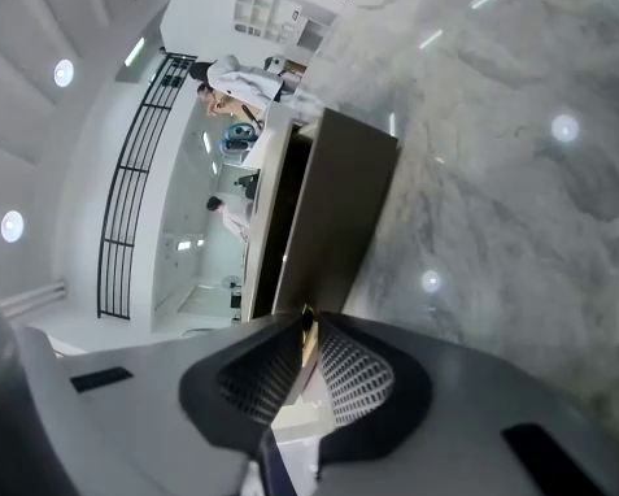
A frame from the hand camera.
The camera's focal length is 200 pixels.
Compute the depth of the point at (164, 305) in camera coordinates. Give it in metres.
4.74
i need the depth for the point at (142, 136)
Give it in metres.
3.15
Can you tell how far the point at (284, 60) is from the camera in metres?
2.96
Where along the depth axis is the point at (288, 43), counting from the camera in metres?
2.51
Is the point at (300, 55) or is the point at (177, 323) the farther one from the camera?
point at (177, 323)
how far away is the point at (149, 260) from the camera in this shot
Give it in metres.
3.34
